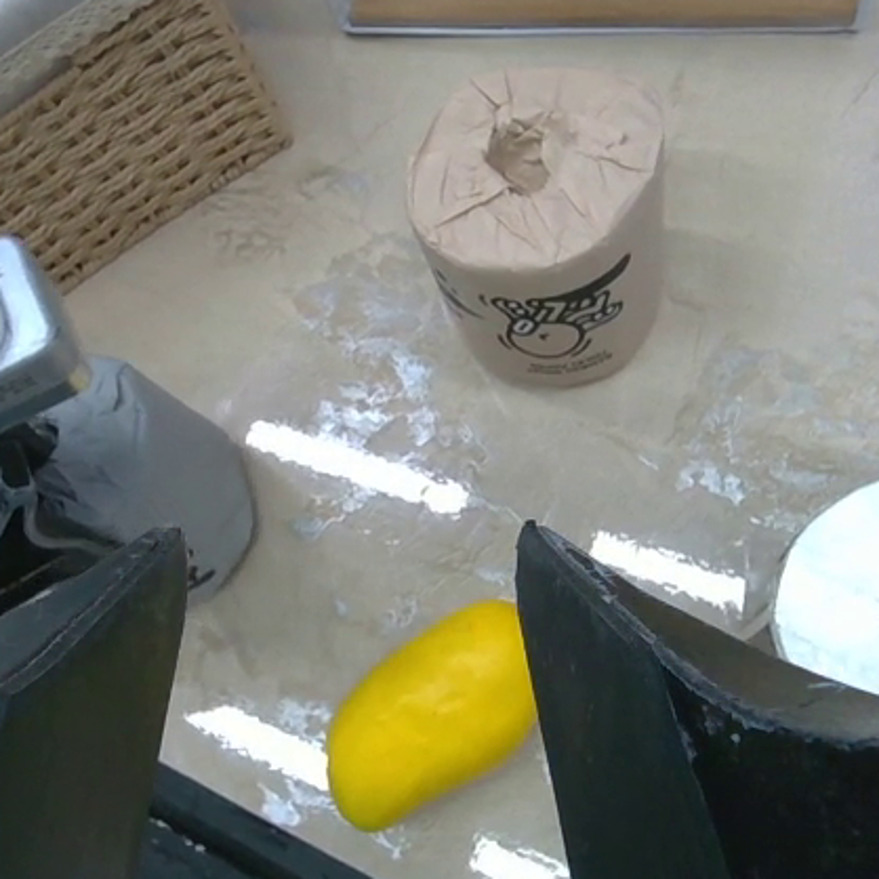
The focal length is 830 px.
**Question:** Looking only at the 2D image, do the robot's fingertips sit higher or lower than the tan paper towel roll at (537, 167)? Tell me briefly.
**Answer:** In the 2D image, the robot's fingertips appear lower than the tan paper towel roll at (537, 167).

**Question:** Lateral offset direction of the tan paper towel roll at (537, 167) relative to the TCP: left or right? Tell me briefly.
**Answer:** Pretty sure it's right.

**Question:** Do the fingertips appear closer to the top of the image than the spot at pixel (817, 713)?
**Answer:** Yes.

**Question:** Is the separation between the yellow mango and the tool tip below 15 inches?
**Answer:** Yes

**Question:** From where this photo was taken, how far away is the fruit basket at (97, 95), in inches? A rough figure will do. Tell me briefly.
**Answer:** That's 17 inches.

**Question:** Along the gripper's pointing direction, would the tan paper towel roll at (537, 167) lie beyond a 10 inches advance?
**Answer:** No

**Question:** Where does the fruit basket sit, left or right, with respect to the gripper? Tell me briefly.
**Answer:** Pretty sure it's left.

